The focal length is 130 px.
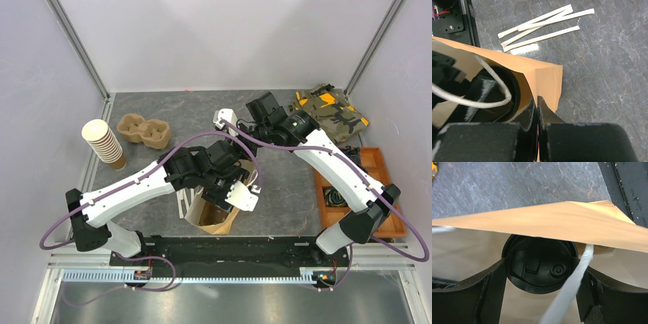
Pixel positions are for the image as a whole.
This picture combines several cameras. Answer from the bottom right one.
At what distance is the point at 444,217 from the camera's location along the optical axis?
1.668ft

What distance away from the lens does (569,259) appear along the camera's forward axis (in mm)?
133

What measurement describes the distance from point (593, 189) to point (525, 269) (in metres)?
0.25

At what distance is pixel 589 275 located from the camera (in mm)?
98

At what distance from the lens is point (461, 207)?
17.93 inches

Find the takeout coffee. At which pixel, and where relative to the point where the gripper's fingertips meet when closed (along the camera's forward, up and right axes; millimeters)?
(540,266), offset (-15, -5, 0)

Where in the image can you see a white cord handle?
(573, 293)

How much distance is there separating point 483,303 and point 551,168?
31.3 cm

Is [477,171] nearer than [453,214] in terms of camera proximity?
Yes

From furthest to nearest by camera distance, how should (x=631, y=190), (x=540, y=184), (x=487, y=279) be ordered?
1. (x=540, y=184)
2. (x=631, y=190)
3. (x=487, y=279)

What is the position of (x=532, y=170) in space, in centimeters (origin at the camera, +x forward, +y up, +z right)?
(32.2, 17.9, -2.3)

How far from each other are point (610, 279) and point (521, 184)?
0.33m

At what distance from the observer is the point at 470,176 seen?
1.291 ft

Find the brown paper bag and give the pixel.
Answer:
(567, 222)

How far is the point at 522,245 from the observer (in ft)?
0.43

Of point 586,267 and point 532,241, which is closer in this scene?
point 586,267

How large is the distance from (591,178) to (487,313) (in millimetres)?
307

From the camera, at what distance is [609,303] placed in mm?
68

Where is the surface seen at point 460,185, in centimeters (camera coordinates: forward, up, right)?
(42.0, 18.5, -26.0)

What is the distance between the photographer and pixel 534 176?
326 millimetres
